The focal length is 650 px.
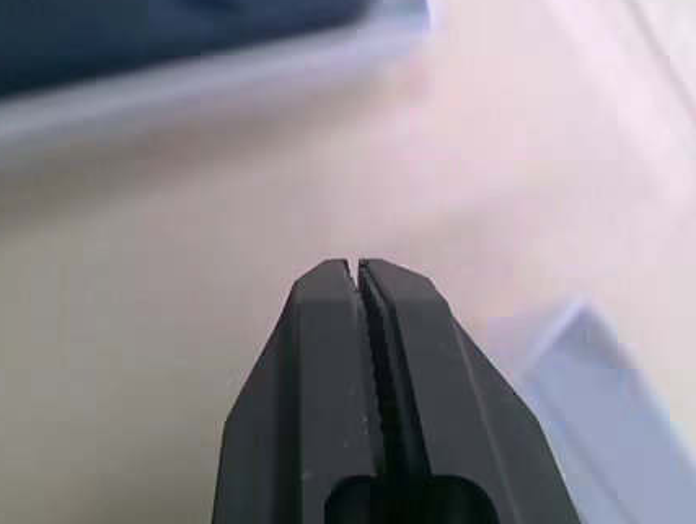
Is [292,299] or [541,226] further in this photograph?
[541,226]

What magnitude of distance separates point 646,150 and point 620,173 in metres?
0.01

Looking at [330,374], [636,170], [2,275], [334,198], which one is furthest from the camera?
[636,170]

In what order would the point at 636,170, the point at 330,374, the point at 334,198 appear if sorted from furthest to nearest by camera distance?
the point at 636,170, the point at 334,198, the point at 330,374

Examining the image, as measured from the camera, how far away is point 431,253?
0.466 ft

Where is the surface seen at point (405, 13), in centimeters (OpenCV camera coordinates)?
(1.2, -5.3, 13.8)

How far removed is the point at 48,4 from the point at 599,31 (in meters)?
0.16

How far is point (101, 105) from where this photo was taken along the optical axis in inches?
3.88

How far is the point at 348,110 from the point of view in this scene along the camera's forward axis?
0.14 meters

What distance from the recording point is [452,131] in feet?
0.51

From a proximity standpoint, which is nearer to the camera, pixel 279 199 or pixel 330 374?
pixel 330 374

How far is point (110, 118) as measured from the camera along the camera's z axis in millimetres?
104

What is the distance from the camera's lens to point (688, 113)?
0.20 metres

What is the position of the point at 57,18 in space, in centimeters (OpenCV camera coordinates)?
(-4.2, -3.5, 8.9)

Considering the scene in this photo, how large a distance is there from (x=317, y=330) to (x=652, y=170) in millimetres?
151

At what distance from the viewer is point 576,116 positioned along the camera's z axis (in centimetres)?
17.8

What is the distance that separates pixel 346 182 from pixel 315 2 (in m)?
0.04

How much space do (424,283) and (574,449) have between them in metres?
0.07

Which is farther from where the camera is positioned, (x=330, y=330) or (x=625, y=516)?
(x=625, y=516)

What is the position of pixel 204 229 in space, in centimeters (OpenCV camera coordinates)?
(-2.6, -0.6, 11.6)

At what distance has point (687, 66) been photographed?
211 millimetres

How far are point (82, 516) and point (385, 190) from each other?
0.09 m

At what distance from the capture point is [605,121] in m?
0.18
